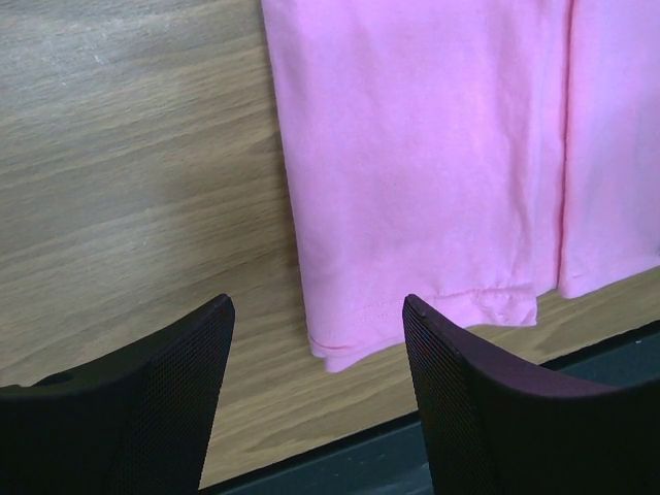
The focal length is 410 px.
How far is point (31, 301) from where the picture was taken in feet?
0.555

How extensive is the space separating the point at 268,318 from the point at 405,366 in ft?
0.293

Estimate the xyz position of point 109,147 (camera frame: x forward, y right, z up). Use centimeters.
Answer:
(15.4, -8.6, 4.0)

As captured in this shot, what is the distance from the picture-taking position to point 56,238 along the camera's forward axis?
162 millimetres

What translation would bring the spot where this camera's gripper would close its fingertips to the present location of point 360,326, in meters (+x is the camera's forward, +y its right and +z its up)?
(0.055, 0.020, -0.019)

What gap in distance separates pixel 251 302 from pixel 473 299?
0.117 m

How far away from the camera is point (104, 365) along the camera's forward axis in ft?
0.270

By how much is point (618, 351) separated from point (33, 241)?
0.346m

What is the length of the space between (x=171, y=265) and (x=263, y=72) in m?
0.090

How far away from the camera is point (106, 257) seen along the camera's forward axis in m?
0.170

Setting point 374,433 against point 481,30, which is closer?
point 481,30

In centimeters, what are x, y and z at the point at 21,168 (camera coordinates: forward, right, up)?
(14.9, -11.7, 3.1)

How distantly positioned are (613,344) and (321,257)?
0.737ft

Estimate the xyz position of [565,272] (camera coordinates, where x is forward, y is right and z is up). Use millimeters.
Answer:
(224, 130, -11)

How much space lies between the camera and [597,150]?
205 millimetres

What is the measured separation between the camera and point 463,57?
171 millimetres

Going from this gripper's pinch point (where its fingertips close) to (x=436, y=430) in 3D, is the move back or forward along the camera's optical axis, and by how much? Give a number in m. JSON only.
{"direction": "back", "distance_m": 0.046}

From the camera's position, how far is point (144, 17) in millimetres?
140

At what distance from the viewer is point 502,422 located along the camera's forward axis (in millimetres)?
63

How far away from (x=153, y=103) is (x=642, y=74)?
0.226m

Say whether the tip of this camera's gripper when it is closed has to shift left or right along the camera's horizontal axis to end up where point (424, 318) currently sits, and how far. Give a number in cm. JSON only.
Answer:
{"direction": "right", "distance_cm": 3.3}

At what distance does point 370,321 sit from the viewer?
0.207 metres

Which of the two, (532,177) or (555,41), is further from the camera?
(532,177)

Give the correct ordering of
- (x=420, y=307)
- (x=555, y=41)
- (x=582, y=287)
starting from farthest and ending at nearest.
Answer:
(x=582, y=287) > (x=555, y=41) > (x=420, y=307)

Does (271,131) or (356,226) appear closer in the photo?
(271,131)

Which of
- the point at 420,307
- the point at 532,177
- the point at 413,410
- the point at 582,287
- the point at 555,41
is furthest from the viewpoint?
the point at 413,410

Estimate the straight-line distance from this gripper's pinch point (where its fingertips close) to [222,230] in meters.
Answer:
0.058
